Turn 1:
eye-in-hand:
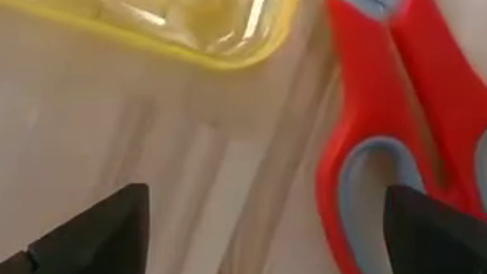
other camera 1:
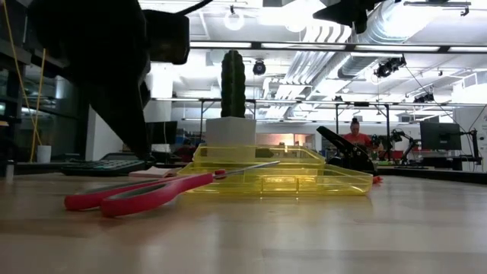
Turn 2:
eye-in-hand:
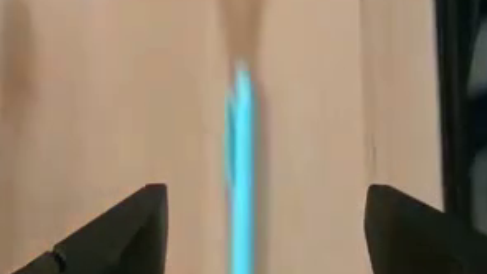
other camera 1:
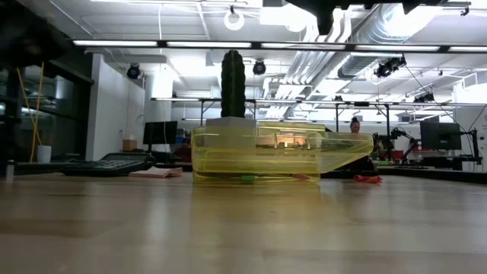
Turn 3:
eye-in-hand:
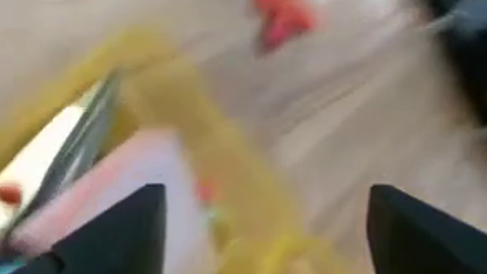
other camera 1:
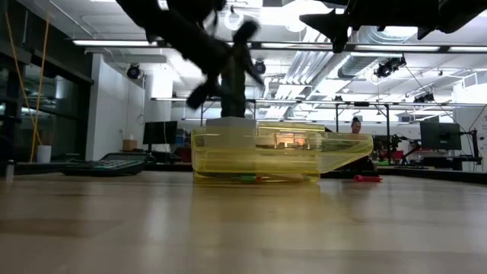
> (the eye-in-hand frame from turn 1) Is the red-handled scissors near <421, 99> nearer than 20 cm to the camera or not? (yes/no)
Yes
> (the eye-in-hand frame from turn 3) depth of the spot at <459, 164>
Around 44.0 cm
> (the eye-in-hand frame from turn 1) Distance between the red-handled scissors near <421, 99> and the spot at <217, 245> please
Around 6.7 cm
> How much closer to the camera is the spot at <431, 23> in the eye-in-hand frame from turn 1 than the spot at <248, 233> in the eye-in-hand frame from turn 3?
14.0 cm
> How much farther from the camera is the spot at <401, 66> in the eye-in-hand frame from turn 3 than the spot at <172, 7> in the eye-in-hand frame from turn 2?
18.4 cm
